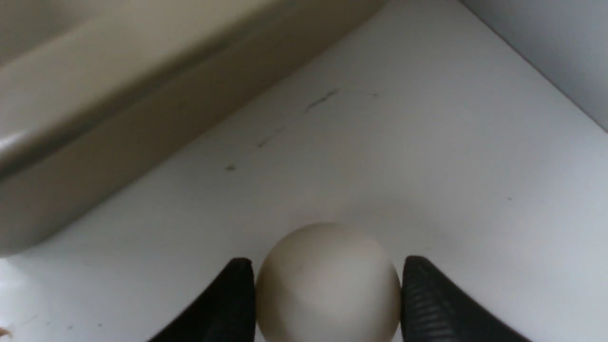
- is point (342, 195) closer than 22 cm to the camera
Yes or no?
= Yes
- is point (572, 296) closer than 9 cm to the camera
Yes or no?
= No
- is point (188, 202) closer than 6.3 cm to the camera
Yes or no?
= No
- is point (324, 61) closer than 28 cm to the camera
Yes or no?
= Yes
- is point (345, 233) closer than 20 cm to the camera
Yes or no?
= Yes
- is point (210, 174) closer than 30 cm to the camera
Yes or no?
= Yes
